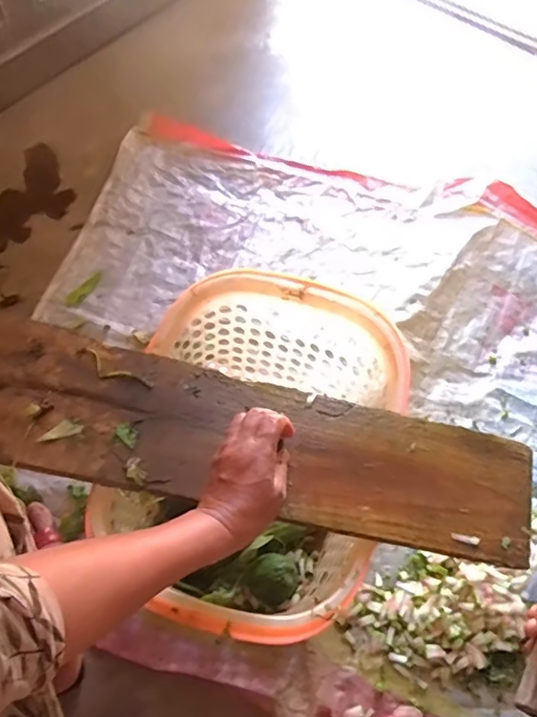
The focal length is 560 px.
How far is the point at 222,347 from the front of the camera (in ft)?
2.58

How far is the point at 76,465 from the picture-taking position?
54.1 centimetres

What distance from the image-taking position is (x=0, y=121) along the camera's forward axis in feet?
3.62

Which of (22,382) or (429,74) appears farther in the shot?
(429,74)

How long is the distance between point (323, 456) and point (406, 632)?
313 mm

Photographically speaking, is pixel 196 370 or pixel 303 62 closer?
pixel 196 370

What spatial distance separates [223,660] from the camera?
2.171ft

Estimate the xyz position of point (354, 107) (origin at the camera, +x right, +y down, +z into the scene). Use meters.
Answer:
(0.172, -0.498, 1.233)

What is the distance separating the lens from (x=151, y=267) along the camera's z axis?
0.98 meters

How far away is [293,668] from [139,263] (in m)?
0.68

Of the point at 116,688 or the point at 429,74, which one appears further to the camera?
the point at 429,74

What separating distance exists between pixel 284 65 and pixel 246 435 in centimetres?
101.6

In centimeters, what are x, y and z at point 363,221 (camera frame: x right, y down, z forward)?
(16.9, -23.6, 105.4)

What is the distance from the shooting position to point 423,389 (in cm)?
89.1

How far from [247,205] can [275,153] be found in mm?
147

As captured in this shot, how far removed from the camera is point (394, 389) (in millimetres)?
648

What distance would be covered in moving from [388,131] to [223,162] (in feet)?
1.16

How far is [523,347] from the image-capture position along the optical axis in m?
0.94

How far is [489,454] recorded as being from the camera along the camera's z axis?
1.940 ft

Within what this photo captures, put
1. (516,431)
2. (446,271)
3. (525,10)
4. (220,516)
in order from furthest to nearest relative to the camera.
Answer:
(525,10) > (446,271) > (516,431) > (220,516)

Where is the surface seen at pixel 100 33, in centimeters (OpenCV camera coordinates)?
(-33.6, -63.3, 121.4)

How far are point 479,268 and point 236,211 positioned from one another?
430 millimetres

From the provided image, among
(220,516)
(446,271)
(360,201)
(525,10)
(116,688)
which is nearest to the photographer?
(220,516)
